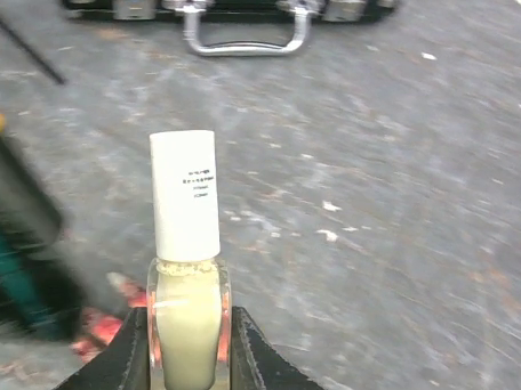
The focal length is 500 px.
Which side of the image centre is crowded by the white cap @ (182, 148), right or left?
A) left
B) right
Answer:
A) left
Relative to the white cap @ (182, 148), is the camera's pointing error a rightward one?
A) yes
B) no
Answer:
A) yes
